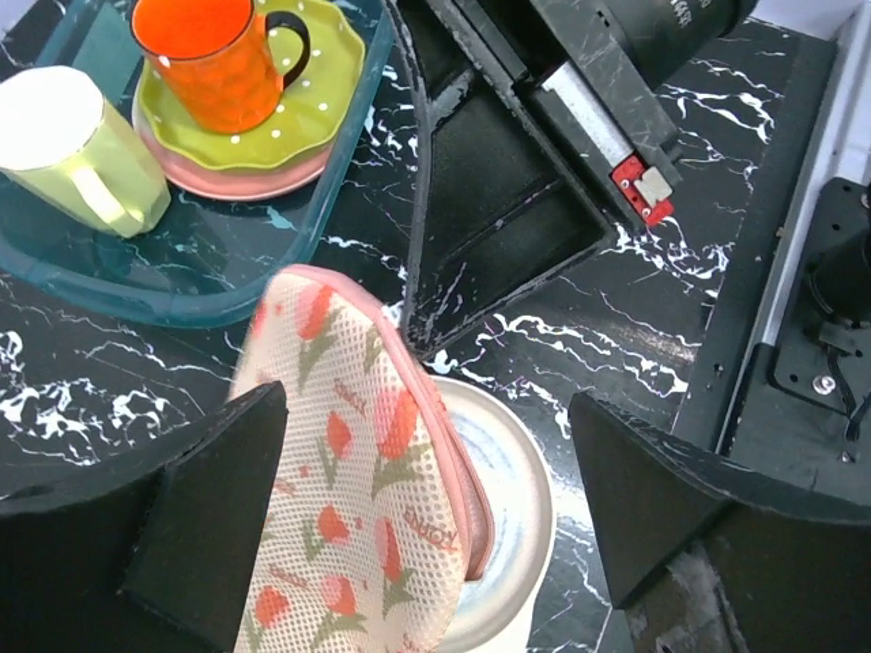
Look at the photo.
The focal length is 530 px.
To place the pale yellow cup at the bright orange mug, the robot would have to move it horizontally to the right in the image.
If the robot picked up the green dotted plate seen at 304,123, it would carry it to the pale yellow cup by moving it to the left in the frame.
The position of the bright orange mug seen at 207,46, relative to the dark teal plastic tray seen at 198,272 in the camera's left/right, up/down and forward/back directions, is 4 centimeters to the right, 15 centimeters up and 6 centimeters back.
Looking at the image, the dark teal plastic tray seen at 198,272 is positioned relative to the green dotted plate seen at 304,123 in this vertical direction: down.
